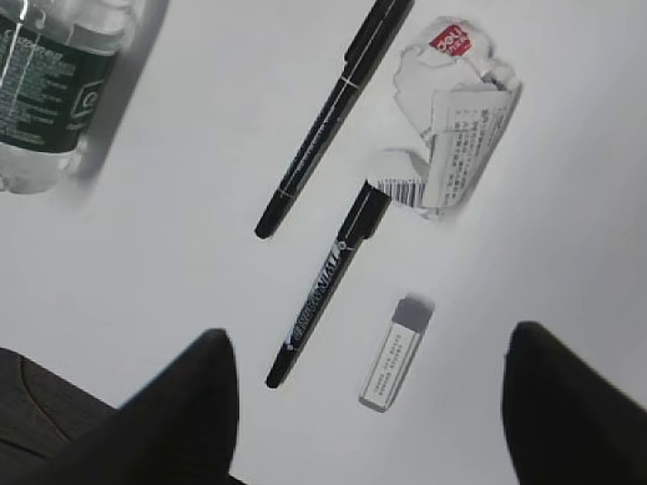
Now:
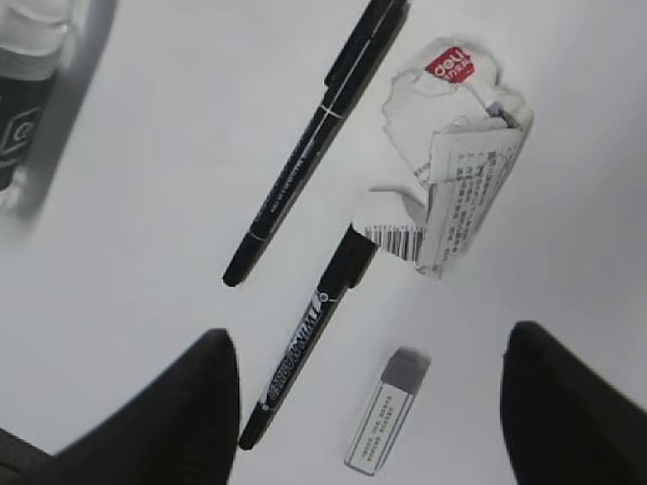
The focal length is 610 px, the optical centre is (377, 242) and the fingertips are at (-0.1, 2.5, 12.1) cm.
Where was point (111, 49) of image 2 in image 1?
[165, 33]
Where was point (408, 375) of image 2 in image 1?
[415, 316]
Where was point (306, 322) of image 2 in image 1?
[326, 268]
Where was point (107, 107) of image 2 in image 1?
[160, 83]
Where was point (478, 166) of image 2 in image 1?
[473, 122]
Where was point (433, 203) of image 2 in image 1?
[434, 151]
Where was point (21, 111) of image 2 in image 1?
[90, 81]
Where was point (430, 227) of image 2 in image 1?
[432, 172]
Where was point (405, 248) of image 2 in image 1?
[412, 197]
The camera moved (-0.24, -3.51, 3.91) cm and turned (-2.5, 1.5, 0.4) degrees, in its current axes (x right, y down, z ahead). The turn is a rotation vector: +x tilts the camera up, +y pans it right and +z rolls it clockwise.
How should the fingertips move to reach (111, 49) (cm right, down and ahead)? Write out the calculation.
In image 1: (165, 33)
Lens distortion: small
Corrected for the turn = (165, 33) rotated by (2.5, -1.5, -0.4) degrees = (142, 2)
Shift in y = 2 - 49 = -47 px
Pixels from centre = 2 - 242 = -240 px
Depth = (focal length * move down - pixels from centre * move ahead) / shift = (610 * (-3.51) - (-240) * 3.91) / (-47) = (-2141.1 - (-938.4)) / (-47) = -1202.7 / (-47) = 25.6 cm
Right of the camera = (x - centre x) * depth / focal length = (111 - 377) * 25.6 / 610 = -11.2 cm
Down from the camera = (y - centre y) * depth / focal length = (49 - 242) * 25.6 / 610 = -8.1 cm
From the fingertips = (right, down, depth) - fingertips = (-11.2, -8.1, 25.6) - (-0.1, 2.5, 12.1) = (-11.1, -10.6, 13.5) cm
Between the fingers? no
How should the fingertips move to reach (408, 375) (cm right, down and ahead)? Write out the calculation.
In image 1: (415, 316)
Lens distortion: small
Corrected for the turn = (415, 316) rotated by (2.5, -1.5, -0.4) degrees = (399, 289)
Shift in y = 289 - 375 = -86 px
Pixels from centre = 289 - 242 = 47 px
Depth = (focal length * move down - pixels from centre * move ahead) / shift = (610 * (-3.51) - 47 * 3.91) / (-86) = (-2141.1 - 183.77) / (-86) = -2324.87 / (-86) = 27.0 cm
Right of the camera = (x - centre x) * depth / focal length = (408 - 377) * 27.0 / 610 = 1.4 cm
Down from the camera = (y - centre y) * depth / focal length = (375 - 242) * 27.0 / 610 = 5.9 cm
From the fingertips = (right, down, depth) - fingertips = (1.4, 5.9, 27.0) - (-0.1, 2.5, 12.1) = (1.5, 3.4, 14.9) cm
Between the fingers? no
